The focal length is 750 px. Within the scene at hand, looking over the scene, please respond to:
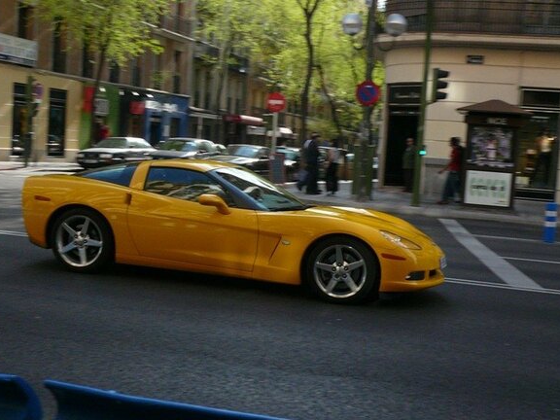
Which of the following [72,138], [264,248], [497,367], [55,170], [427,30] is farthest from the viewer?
[72,138]

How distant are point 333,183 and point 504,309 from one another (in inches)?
588

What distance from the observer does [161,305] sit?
6.72 metres

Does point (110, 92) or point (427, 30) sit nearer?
point (427, 30)

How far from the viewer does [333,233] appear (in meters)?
7.04

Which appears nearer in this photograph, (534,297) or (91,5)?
(534,297)

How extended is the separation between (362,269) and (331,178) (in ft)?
49.7

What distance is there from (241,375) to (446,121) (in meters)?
20.4

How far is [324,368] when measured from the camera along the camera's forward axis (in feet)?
16.8

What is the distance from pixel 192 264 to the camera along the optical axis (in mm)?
7445

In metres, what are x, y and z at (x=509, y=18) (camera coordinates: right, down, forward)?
(7.22, -6.00, 23.57)

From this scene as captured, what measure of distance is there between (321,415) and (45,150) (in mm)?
33222

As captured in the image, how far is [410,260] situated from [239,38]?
147 ft

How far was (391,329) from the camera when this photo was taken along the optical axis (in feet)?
20.8

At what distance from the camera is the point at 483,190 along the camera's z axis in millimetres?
19807

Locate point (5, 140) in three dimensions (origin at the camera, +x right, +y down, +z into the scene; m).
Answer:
(-11.67, -2.95, 31.95)

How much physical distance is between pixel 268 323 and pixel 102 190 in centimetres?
256

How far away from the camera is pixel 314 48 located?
125 ft

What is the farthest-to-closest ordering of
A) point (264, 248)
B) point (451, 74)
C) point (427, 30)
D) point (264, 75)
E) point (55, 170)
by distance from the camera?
1. point (264, 75)
2. point (55, 170)
3. point (451, 74)
4. point (427, 30)
5. point (264, 248)

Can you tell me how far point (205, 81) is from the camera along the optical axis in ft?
180

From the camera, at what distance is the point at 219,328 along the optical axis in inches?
239

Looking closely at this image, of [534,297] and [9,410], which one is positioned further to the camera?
[534,297]

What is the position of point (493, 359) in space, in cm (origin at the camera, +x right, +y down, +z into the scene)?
(160, 112, 563)
